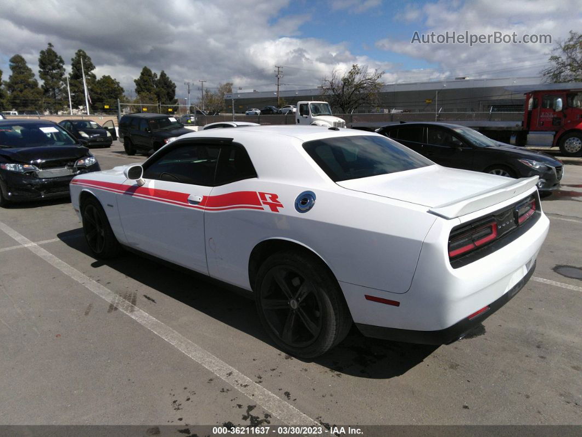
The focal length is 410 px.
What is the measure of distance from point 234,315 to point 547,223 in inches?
108

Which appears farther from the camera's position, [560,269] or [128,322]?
[560,269]

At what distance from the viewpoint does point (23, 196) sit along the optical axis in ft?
26.3

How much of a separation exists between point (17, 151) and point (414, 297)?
8634mm

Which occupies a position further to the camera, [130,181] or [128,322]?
[130,181]

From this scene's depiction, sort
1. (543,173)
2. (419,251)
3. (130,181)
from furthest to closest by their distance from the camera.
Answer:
(543,173), (130,181), (419,251)

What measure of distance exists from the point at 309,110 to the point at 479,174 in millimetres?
19567

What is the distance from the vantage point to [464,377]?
2.78 metres

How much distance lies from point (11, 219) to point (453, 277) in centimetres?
795

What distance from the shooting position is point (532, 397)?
257cm

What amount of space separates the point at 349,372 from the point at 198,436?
1.10m

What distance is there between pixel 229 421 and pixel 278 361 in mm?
667

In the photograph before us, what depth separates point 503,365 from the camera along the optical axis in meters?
2.90

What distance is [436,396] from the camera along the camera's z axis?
2592mm

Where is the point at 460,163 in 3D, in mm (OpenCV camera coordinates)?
(3410, -1102, 8242)

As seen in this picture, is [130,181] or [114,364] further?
[130,181]

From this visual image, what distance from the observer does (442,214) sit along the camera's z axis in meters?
2.28

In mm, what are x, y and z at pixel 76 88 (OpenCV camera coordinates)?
(-39243, -23724, 75186)

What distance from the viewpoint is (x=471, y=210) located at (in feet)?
7.96

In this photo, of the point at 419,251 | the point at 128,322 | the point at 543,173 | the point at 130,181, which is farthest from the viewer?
the point at 543,173

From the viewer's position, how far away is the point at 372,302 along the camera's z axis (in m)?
2.48

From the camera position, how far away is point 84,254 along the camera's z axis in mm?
5473

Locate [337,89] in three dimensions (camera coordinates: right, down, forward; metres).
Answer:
(4.48, -12.45, 39.62)
